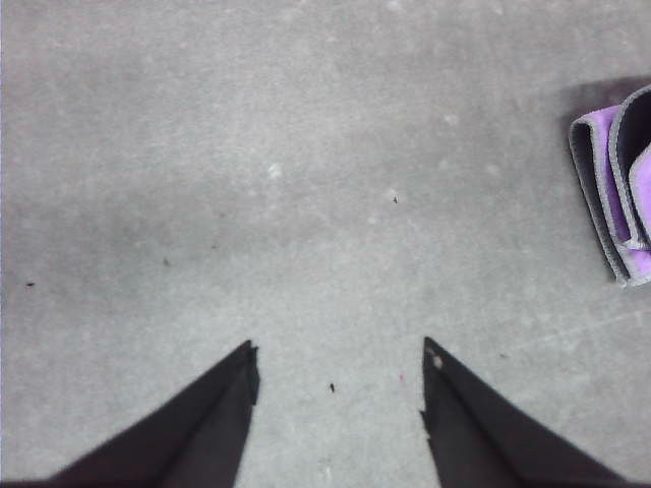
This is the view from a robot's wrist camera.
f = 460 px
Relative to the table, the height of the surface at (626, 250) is 1.5 cm.
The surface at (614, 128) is 3.3 cm above the table.
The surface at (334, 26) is 0.0 cm above the table.
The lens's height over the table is 29.0 cm.
